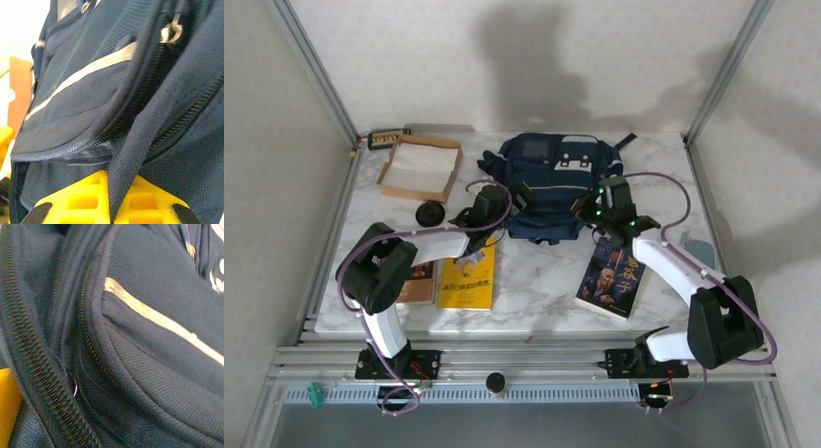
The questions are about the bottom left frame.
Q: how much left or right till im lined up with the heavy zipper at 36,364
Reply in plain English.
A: The off-center distance of the heavy zipper at 36,364 from the gripper centerline is 1.3 inches to the left.
